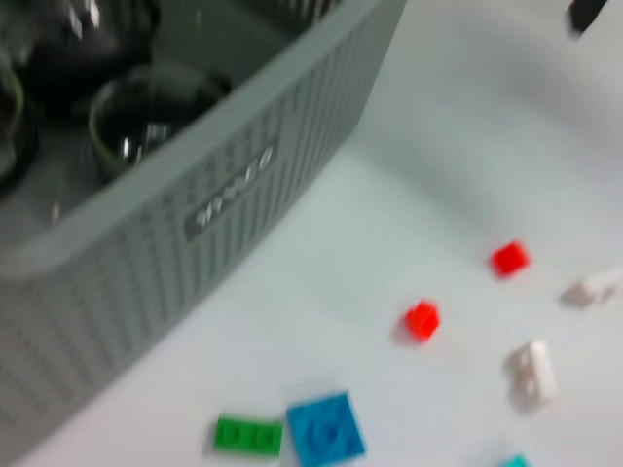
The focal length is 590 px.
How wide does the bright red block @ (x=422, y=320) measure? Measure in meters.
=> Approximately 0.017 m.
